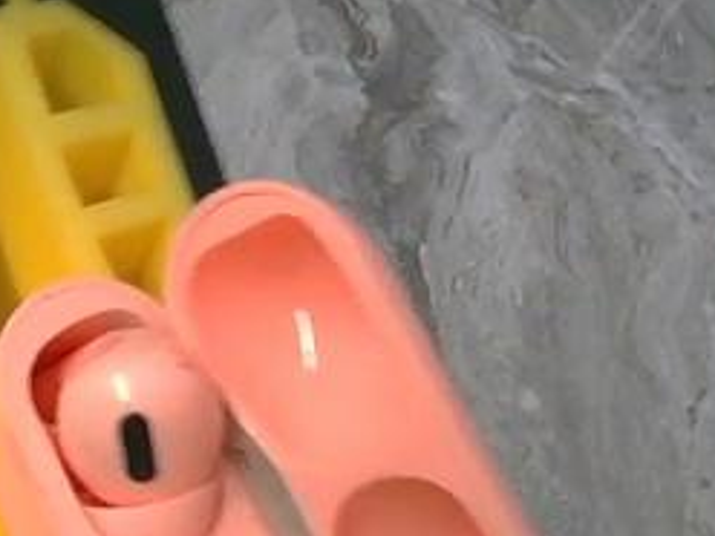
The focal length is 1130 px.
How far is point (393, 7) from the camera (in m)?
0.605
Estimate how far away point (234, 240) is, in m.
0.109
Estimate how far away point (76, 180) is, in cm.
13.3
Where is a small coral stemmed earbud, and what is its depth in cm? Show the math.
Location: (139, 422)
Endpoints: (73, 481), (221, 403)
Size in the image = sqrt((221 - 73)^2 + (481 - 403)^2) = 167 px
Physical size ≈ 1.5 cm
Depth = focal length * physical size / size in the image = 1130 * 1.5 / 167 = 10.1 cm
